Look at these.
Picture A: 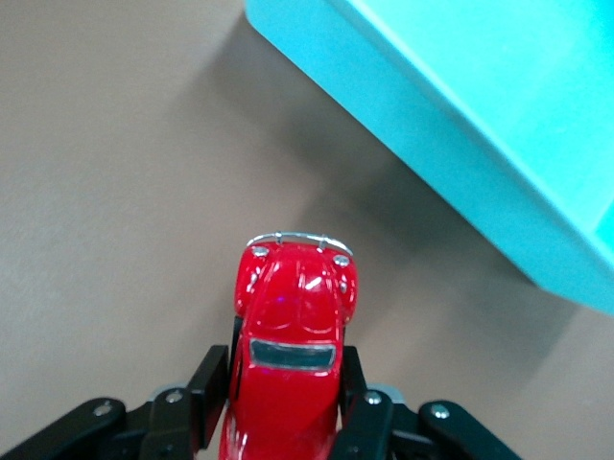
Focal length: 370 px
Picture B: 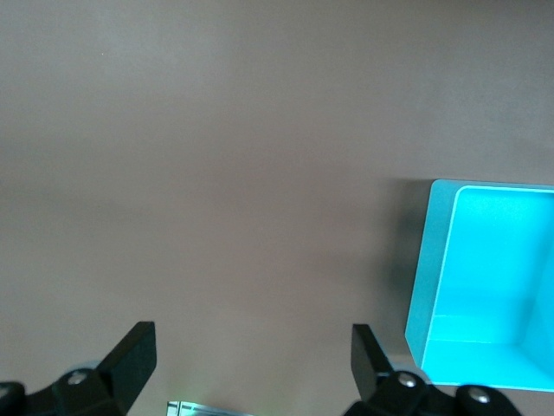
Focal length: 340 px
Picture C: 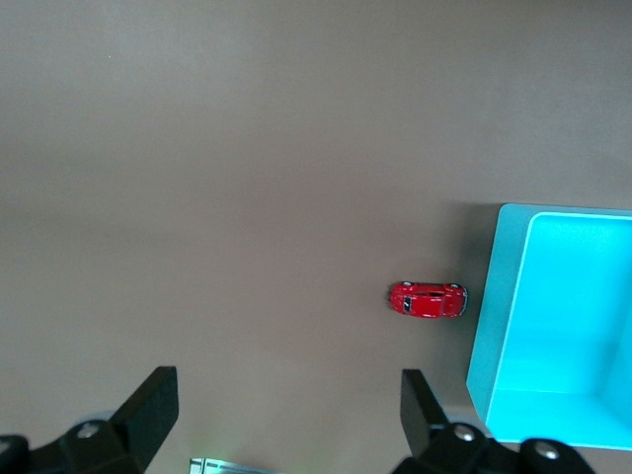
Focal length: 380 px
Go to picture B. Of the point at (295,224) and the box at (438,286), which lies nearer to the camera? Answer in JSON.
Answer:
{"value": "box at (438,286)"}
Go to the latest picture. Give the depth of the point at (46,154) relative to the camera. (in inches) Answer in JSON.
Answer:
{"value_in": 20.5}
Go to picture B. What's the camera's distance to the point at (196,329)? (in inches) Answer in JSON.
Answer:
{"value_in": 24.7}
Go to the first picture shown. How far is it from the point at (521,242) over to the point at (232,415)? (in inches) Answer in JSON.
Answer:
{"value_in": 8.0}
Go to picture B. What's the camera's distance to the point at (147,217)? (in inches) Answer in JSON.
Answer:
{"value_in": 22.4}
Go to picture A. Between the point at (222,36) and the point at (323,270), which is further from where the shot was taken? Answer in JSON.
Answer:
{"value": "point at (222,36)"}
